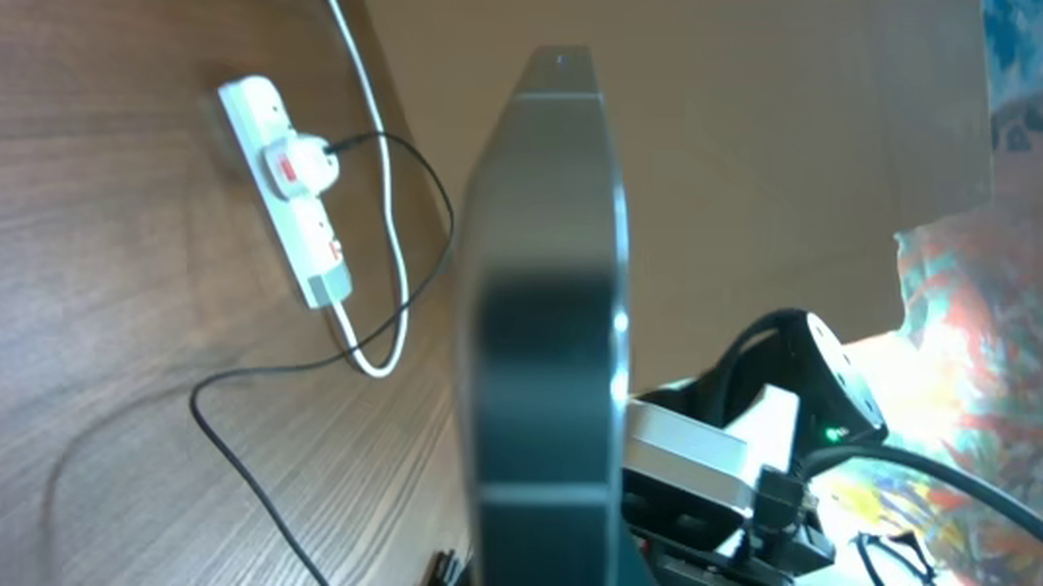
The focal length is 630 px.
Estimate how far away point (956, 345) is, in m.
2.736
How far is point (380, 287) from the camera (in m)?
0.723
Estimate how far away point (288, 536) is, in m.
0.473
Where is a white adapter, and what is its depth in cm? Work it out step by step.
Location: (294, 168)
Edges: (256, 76), (347, 295)
Size in pixels = √((347 - 256)² + (295 - 76)²) = 237 px
Actual size ≈ 20.5 cm
Distance from the camera = focal length × actual size / size in pixels = 630 × 20.5 / 237 = 54.5 cm
